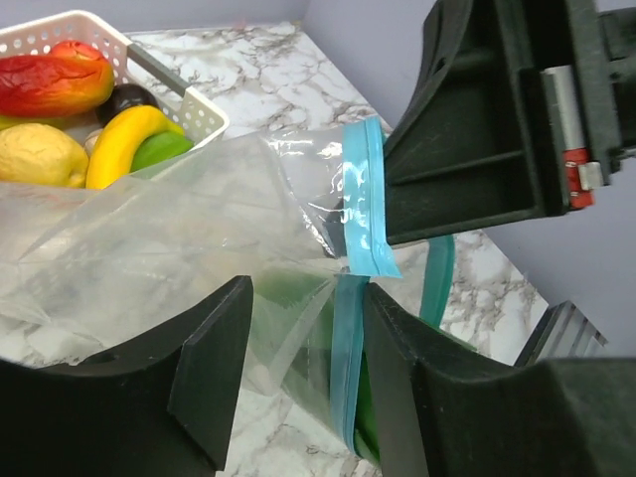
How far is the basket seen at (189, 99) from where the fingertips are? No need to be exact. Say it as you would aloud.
thirty-seven centimetres
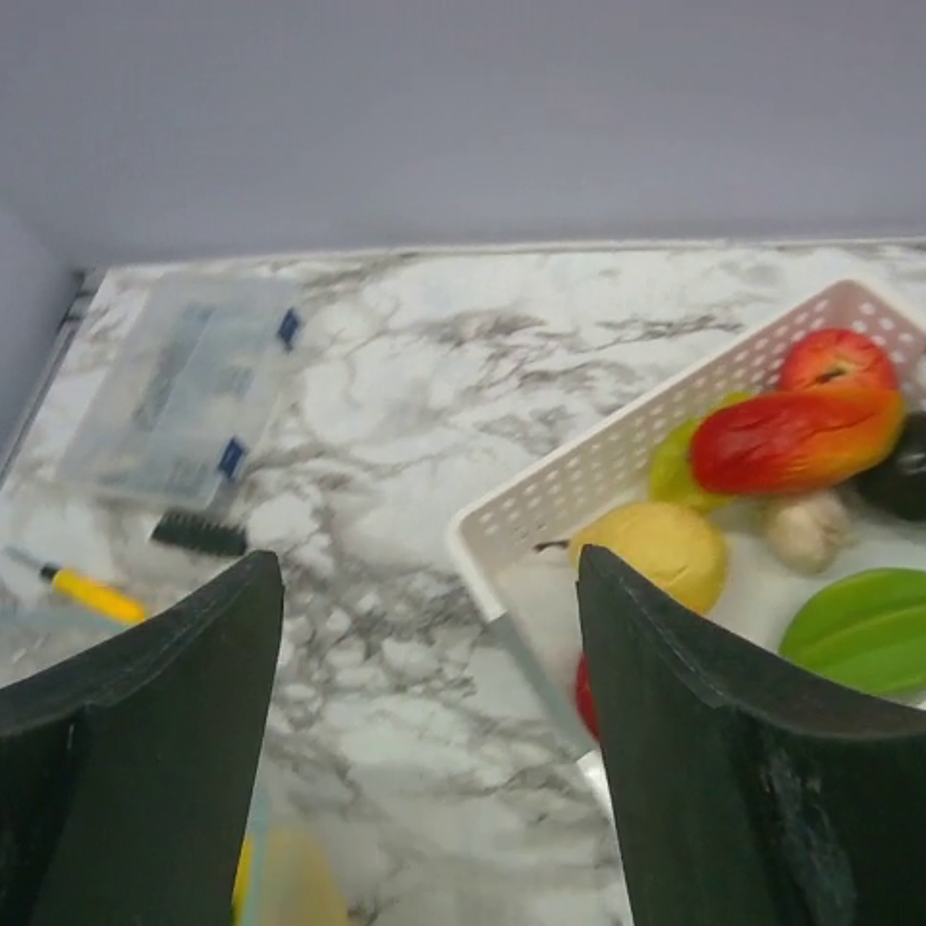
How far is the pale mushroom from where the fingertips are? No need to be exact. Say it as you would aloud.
thirty-three centimetres
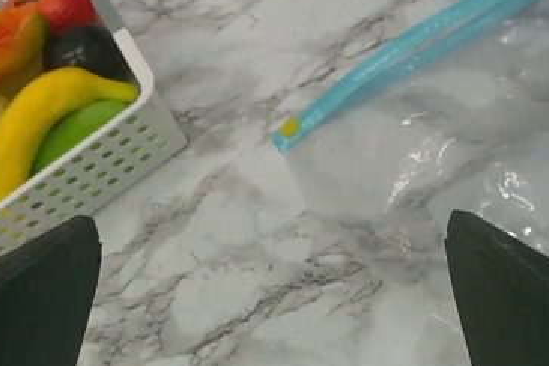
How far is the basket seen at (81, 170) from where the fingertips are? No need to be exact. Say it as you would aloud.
twenty-eight centimetres
